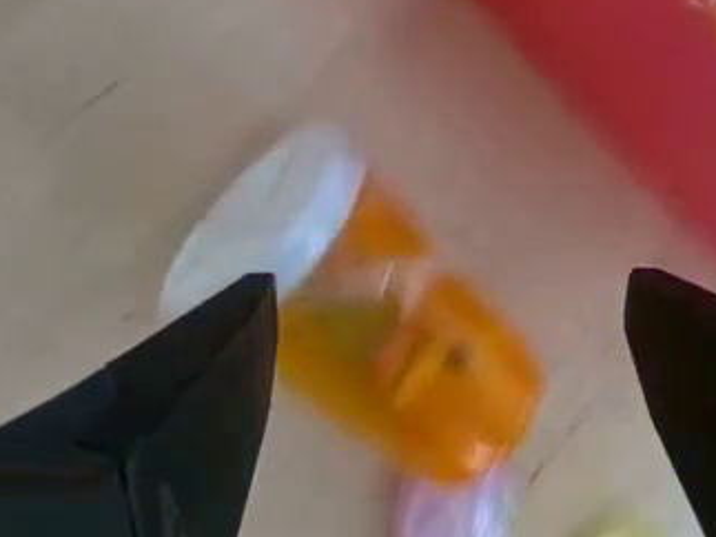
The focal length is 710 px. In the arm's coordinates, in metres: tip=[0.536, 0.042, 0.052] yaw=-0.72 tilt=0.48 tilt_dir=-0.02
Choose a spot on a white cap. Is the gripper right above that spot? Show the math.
White cap: pixel (262, 216)
Spot straight below the gripper: (408, 294)
Error right in the image ≈ -0.025 m
Error up in the image ≈ 0.014 m
Image right, in the arm's axes = (cos(yaw), sin(yaw)) = (cos(-0.72), sin(-0.72)) = (0.752, -0.659)
Image up, in the arm's axes = (-sin(yaw), cos(yaw)) = (0.659, 0.752)
Move = error right · image right + error up · image up = -0.025 · (0.752, -0.659) + 0.014 · (0.659, 0.752) = (-0.010, 0.027) m
New position = tip + move = (0.536, 0.042) + (-0.010, 0.027) = (0.526, 0.069) m
Length of the move = √((-0.010)² + 0.027²) = 0.029 m
Lined up (within 0.02 m)? 0.029 ≥ 0.02, so no
